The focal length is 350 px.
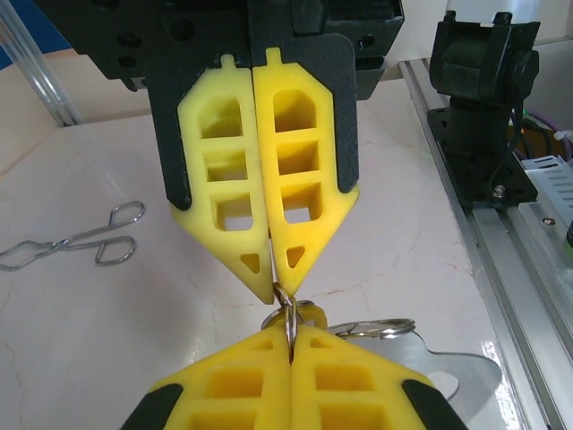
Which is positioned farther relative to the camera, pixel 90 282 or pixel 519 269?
pixel 90 282

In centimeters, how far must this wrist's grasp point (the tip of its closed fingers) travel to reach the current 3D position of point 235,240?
3.2

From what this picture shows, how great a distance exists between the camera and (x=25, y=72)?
715 millimetres

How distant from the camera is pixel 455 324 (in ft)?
0.876

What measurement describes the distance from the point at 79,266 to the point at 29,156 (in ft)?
1.301

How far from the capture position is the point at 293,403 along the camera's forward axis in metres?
0.060

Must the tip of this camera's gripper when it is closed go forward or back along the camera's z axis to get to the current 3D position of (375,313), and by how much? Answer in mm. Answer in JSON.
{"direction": "forward", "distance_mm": 194}

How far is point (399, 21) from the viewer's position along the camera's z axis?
0.114 metres

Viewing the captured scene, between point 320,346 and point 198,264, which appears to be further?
point 198,264

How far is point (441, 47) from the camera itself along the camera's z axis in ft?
1.099

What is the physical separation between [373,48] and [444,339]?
8.72 inches

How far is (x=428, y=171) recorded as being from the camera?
0.406 meters

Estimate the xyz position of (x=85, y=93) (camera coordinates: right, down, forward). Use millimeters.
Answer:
(-442, -265, 764)

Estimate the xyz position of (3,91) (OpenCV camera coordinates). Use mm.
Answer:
(-546, -236, 671)

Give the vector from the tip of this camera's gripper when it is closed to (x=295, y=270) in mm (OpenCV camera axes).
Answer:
(1, -20, 4)

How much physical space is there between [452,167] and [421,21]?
36.4cm

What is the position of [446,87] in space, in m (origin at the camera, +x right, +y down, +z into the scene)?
(0.160, -0.127, 0.350)

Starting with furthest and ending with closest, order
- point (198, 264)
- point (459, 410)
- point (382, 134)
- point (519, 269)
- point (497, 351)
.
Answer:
1. point (382, 134)
2. point (198, 264)
3. point (519, 269)
4. point (497, 351)
5. point (459, 410)

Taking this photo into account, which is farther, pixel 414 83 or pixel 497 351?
pixel 414 83

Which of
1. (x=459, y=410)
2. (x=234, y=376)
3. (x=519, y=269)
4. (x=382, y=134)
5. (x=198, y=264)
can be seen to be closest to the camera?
(x=234, y=376)

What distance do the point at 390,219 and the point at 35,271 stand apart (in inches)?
16.03

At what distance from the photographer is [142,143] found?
0.604 metres

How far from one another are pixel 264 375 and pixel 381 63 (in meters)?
0.115

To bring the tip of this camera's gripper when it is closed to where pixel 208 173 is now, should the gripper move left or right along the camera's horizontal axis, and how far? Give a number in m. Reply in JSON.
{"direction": "left", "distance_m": 0.022}

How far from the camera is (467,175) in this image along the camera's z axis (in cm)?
37.4

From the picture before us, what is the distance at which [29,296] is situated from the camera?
379mm

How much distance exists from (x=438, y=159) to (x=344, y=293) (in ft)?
0.714
